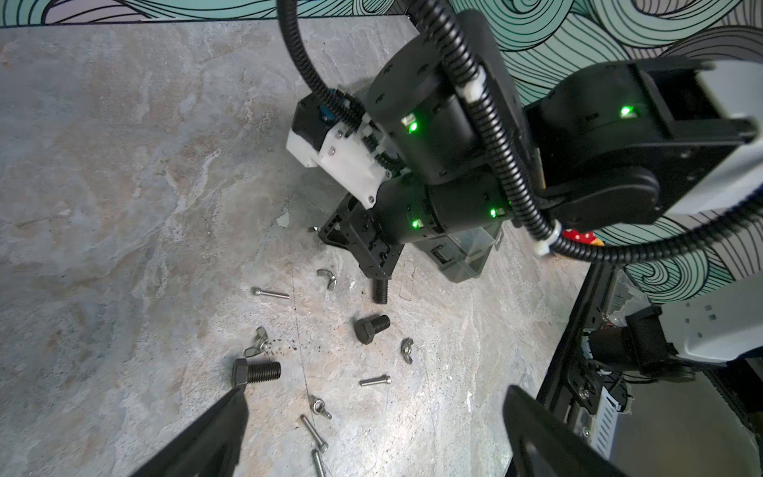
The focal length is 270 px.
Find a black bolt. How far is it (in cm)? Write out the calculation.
Position in the image: (260, 371)
Edges: (232, 372), (279, 377)
Size in the image = √((279 - 232)² + (377 - 372)²) = 47 px
Physical size ≈ 4.1 cm
Distance from the camera = focal length · physical size / size in the image = 270 · 4.1 / 47 = 23.6 cm
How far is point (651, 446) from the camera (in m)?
0.45
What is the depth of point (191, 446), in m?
0.07
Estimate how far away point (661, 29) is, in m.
0.46
